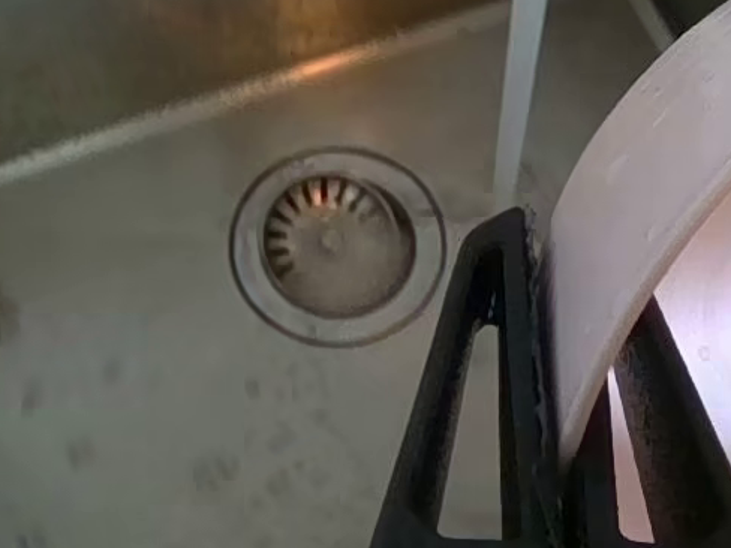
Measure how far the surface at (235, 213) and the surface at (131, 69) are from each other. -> 9.0 centimetres.
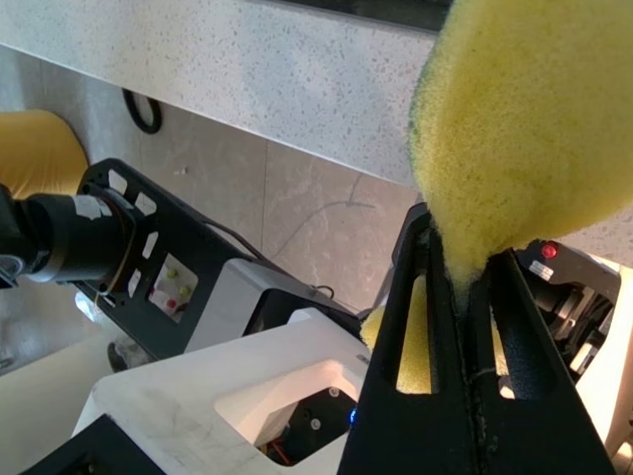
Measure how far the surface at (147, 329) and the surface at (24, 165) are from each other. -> 182.3 centimetres.
